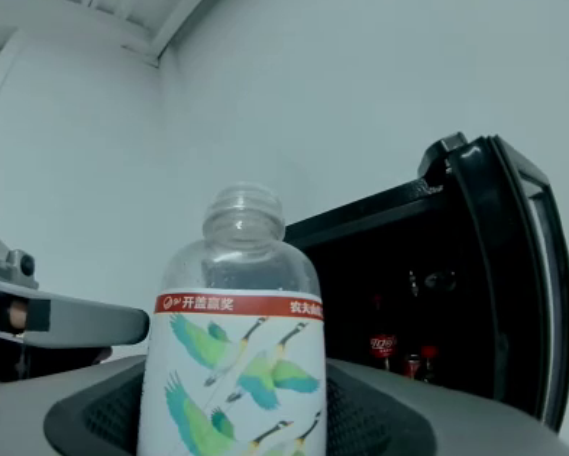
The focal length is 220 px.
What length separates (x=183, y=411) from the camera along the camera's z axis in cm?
4.3

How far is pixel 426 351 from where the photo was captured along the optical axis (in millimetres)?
303

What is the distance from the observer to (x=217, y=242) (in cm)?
7.9

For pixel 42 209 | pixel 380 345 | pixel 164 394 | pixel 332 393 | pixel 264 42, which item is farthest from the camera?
pixel 264 42

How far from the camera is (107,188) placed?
745mm

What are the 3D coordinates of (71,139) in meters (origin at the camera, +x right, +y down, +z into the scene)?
(-0.904, -0.420, 0.650)

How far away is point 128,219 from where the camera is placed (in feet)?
2.584

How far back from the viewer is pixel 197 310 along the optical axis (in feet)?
0.189

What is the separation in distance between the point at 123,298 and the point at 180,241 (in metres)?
0.372

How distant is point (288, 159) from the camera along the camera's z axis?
2.349ft

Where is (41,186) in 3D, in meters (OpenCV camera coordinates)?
(-0.898, -0.185, 0.510)

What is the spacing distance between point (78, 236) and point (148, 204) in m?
0.354

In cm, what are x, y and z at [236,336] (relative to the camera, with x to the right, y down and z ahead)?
(-1.2, 3.0, 5.5)

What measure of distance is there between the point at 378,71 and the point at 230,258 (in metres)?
0.766

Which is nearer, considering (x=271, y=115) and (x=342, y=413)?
(x=342, y=413)

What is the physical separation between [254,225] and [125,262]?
89.9 centimetres

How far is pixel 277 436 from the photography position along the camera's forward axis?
0.149ft

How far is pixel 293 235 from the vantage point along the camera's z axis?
273 millimetres

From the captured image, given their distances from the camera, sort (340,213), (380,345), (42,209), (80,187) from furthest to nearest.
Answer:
(80,187)
(42,209)
(380,345)
(340,213)

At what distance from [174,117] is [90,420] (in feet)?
4.515

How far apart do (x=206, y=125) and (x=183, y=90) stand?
412 mm

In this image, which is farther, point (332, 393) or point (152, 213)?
point (152, 213)

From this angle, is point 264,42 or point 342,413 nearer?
point 342,413
